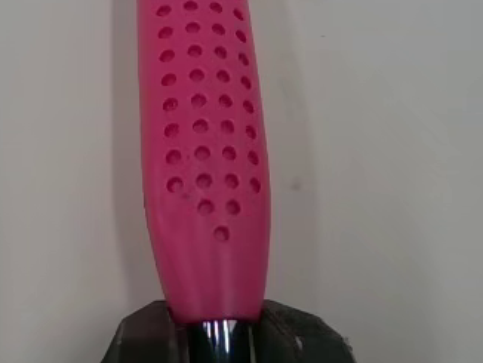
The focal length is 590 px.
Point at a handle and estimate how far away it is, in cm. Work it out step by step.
Location: (200, 101)
Endpoints: (143, 116), (261, 111)
Span in pixels = √((261 − 143)² + (116 − 111)²) = 118 px
True span ≈ 1.9 cm
Distance = focal length × true span ÷ span in pixels = 590 × 1.9 ÷ 118 = 9.5 cm
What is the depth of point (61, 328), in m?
0.103
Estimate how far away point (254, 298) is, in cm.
8.9
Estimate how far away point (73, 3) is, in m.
0.115
